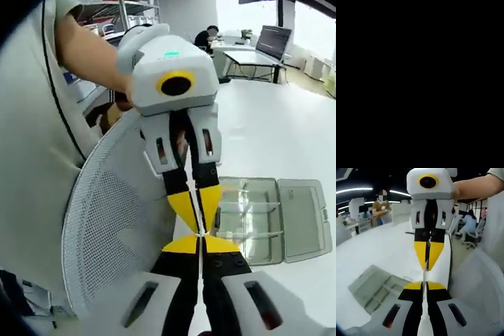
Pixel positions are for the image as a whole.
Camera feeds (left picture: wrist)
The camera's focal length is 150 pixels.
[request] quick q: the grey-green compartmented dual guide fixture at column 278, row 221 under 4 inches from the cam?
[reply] No.
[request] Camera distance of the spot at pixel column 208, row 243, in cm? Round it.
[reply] 9 centimeters.
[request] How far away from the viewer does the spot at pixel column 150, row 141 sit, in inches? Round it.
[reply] 6 inches.
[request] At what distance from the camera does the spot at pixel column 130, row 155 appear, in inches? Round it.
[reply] 11 inches.
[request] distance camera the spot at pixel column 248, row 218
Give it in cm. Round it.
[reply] 24 centimeters.
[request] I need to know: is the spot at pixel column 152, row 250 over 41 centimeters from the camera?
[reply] No.
